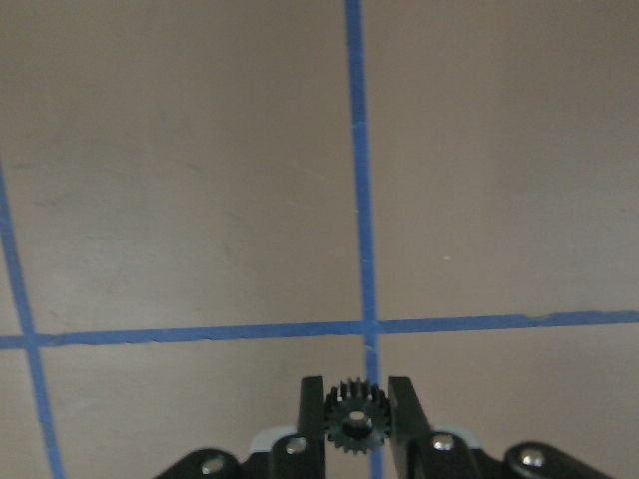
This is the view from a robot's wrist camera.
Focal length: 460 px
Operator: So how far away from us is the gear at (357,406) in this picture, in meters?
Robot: About 0.138 metres
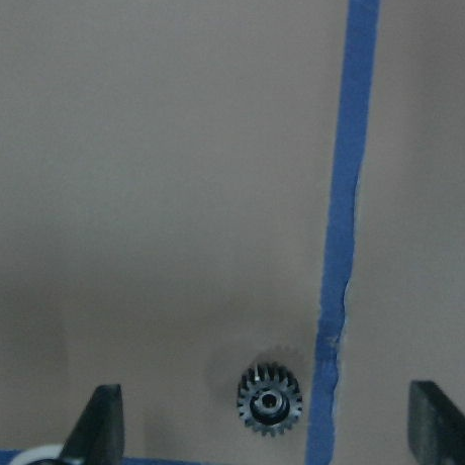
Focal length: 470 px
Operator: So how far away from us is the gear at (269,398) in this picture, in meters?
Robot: About 0.162 metres
